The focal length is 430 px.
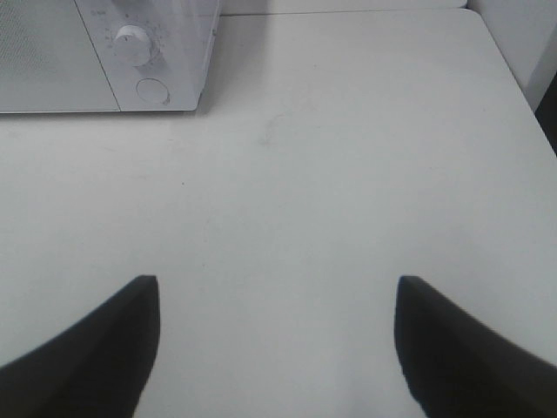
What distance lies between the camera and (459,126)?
504mm

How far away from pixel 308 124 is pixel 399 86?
135mm

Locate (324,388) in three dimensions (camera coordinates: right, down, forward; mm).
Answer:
(34, 147, 328)

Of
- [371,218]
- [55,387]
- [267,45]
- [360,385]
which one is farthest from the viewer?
[267,45]

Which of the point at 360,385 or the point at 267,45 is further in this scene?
the point at 267,45

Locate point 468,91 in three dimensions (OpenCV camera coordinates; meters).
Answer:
(0.236, -0.126, 0.545)

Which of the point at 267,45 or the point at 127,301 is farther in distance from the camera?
the point at 267,45

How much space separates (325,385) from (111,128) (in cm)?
37.9

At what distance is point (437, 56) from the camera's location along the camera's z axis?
59.4 centimetres

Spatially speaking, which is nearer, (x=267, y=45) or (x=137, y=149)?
(x=137, y=149)

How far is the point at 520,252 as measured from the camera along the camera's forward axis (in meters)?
0.396

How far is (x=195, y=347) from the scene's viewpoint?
1.156 ft

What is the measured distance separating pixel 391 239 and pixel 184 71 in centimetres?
28.0

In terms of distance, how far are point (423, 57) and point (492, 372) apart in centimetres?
58.3

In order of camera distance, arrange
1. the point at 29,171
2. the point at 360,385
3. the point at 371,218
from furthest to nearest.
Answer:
the point at 29,171
the point at 371,218
the point at 360,385

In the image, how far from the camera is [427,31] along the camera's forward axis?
632 mm

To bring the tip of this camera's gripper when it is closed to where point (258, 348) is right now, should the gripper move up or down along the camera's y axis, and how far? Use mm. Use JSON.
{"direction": "down", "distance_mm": 94}

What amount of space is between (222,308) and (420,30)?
49.6 centimetres

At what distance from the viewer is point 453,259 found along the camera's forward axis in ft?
1.290

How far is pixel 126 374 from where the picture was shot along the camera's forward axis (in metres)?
0.095

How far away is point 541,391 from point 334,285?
0.317 m

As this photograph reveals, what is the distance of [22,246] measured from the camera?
42.2cm

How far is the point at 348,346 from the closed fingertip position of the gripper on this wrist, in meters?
0.250

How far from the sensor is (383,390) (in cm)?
32.6

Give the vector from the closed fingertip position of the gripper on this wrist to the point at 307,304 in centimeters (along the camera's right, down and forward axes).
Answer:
(2.5, 6.4, 25.0)

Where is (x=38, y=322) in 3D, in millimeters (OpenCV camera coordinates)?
(-203, 111, 373)

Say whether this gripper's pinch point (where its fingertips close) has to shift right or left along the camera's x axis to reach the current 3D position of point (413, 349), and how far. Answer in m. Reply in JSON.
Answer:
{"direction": "right", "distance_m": 0.033}
